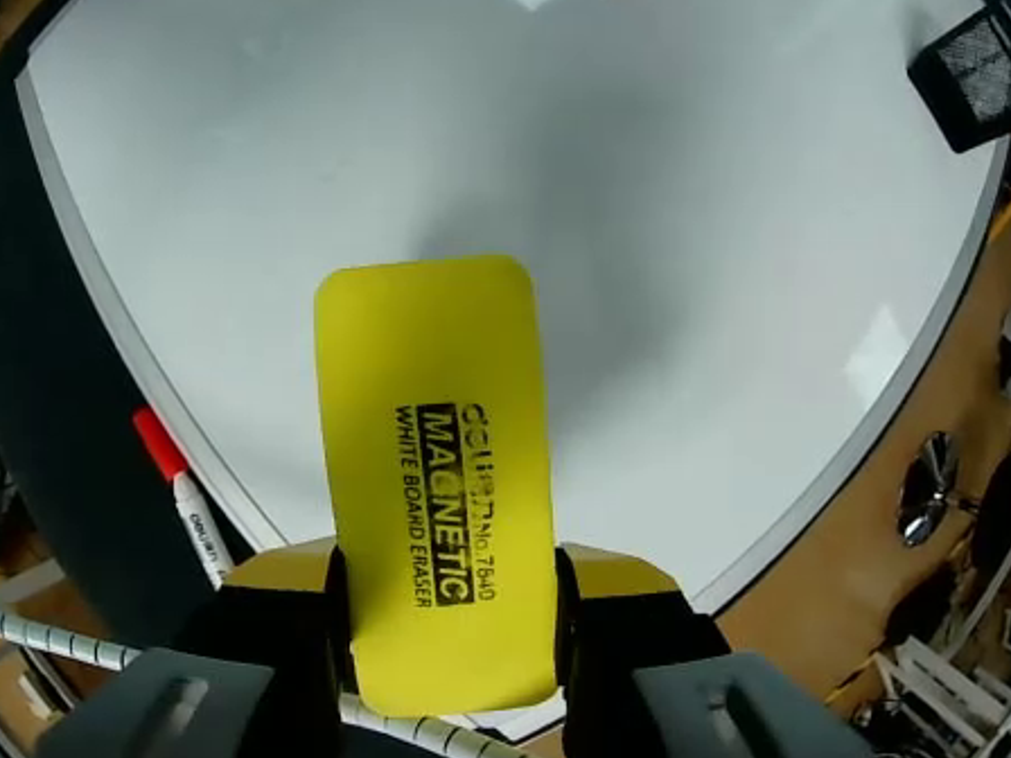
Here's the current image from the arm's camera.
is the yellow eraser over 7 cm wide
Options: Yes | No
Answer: No
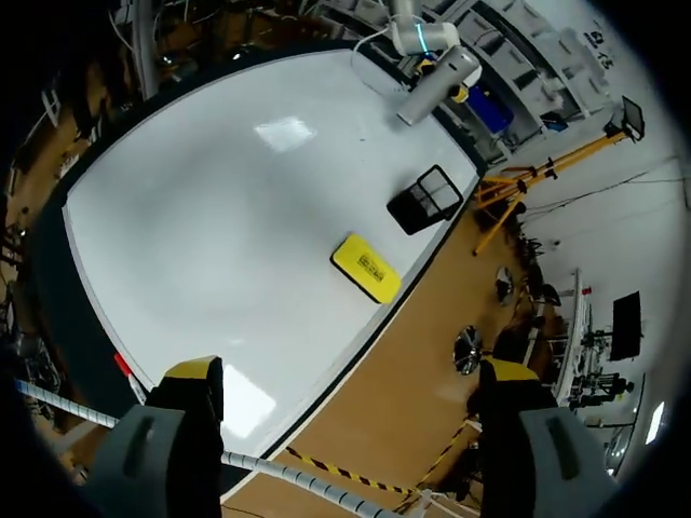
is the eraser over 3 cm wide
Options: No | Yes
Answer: Yes
